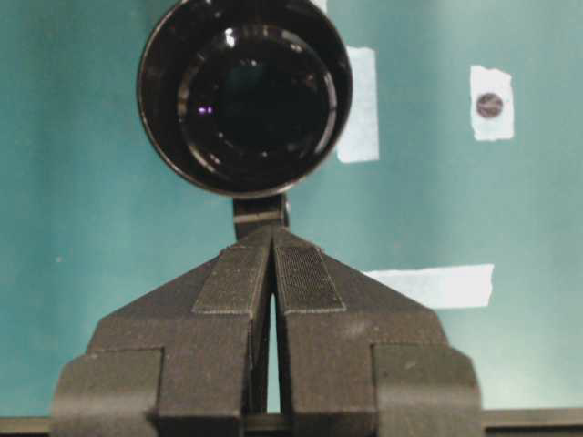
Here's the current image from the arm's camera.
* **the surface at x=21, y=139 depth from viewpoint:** 26.8 cm
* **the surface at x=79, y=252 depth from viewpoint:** 26.8 cm
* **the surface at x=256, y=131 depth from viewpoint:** 25.2 cm
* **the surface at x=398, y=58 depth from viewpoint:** 25.1 cm
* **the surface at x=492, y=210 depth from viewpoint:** 25.2 cm
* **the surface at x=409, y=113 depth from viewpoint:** 25.2 cm
